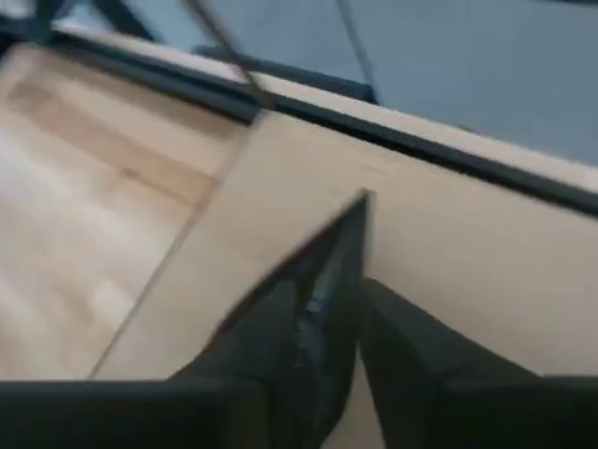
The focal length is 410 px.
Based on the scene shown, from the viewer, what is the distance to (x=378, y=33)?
135.1 centimetres

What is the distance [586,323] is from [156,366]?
0.528 ft

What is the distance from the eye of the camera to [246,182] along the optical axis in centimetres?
19.4

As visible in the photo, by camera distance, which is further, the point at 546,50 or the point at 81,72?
the point at 546,50

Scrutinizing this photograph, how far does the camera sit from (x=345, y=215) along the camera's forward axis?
135 millimetres

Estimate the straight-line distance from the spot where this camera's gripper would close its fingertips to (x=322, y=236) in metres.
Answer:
0.029

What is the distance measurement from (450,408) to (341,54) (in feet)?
4.765

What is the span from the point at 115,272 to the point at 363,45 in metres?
1.304

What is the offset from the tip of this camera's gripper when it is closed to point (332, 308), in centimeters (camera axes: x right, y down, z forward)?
(0.1, 0.5, 1.0)

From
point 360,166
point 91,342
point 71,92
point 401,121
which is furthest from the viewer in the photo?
point 71,92

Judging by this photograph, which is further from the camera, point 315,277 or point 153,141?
point 153,141

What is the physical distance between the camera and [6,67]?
43.0 centimetres

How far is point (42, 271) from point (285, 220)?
0.712 ft

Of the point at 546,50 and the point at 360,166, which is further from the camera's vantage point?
the point at 546,50

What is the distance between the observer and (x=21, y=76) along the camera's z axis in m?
0.411

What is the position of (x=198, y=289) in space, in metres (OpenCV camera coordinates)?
(-0.045, 0.029, 0.181)

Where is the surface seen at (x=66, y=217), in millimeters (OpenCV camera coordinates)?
(-177, -5, 303)

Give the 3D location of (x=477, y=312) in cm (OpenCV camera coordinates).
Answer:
(6.0, 2.9, 13.5)

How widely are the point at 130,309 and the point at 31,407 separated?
23.2cm

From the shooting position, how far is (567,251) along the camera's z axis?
0.132m

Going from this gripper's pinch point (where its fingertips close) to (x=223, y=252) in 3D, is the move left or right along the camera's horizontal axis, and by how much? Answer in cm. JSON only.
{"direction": "left", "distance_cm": 4.3}

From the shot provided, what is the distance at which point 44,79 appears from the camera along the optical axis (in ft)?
1.288

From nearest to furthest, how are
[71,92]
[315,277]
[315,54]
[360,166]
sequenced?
[315,277]
[360,166]
[71,92]
[315,54]

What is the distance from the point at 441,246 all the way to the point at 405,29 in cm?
136.3

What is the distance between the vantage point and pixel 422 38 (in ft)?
4.194

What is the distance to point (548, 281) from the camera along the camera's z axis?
0.430 feet

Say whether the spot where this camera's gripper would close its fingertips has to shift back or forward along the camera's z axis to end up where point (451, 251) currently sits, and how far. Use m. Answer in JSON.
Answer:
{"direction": "forward", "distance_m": 0.037}
